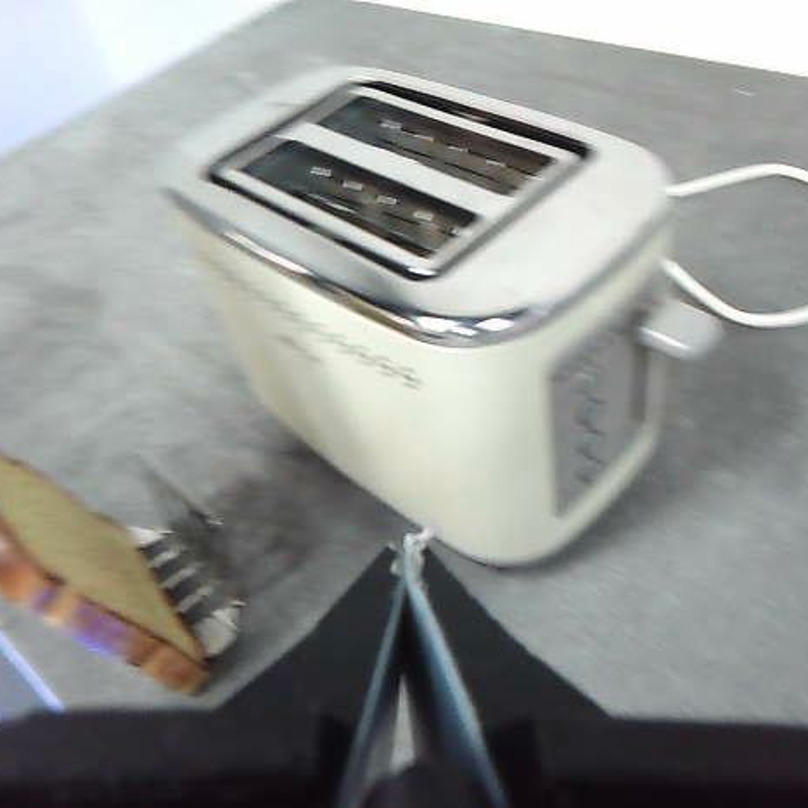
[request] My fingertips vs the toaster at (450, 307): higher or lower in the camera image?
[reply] lower
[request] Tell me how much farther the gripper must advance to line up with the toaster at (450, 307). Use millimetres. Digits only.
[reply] 177
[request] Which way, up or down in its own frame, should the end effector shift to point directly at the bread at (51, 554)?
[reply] down
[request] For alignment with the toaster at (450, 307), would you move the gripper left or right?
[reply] right
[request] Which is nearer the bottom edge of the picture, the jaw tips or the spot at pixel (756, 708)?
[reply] the spot at pixel (756, 708)
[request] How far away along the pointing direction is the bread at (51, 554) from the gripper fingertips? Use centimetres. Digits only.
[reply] 16.8
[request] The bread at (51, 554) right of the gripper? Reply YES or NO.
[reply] NO
